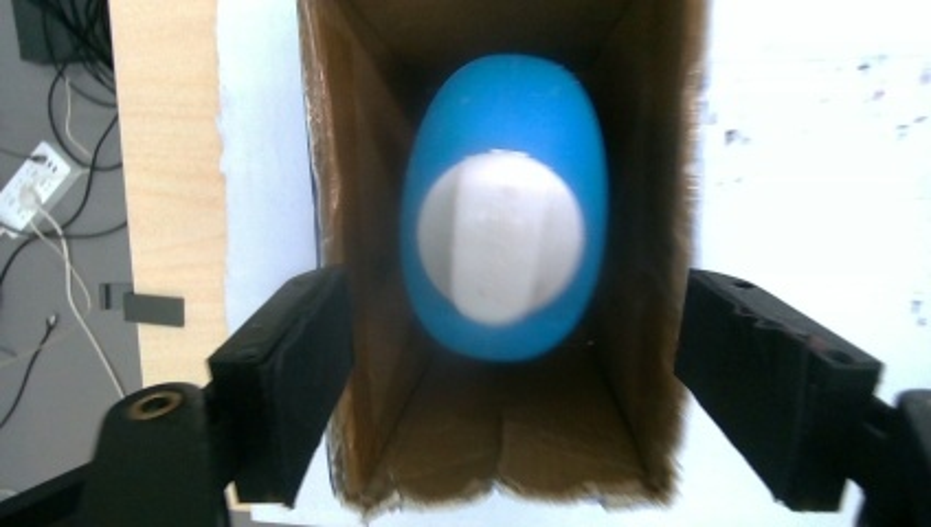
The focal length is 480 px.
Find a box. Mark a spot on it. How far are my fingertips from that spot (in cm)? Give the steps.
Where the fingertips would meet: pixel (506, 295), depth ≈ 11.4 cm
Box: pixel (554, 427), depth ≈ 16.4 cm
Forward = object depth − fingertip depth = 16.4 − 11.4 = 5.0 cm
Right of the fingertips ≈ 2.1 cm
Down from the fingertips ≈ 4.9 cm
Straight-line distance = √(forward² + right² + down²) = √(5.0² + 2.1² + 4.9²) = 7.3 cm
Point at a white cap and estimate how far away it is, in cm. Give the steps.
Position in the image: (499, 225)
Edges: (442, 176), (558, 293)
Size in pixels = √((558 − 442)² + (293 − 176)²) = 165 px
Real size ≈ 3.5 cm
Depth = focal length × real size / size in pixels = 480 × 3.5 / 165 = 10.2 cm
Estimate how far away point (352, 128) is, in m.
0.14
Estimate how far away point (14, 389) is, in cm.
109.3
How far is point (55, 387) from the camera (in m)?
1.09
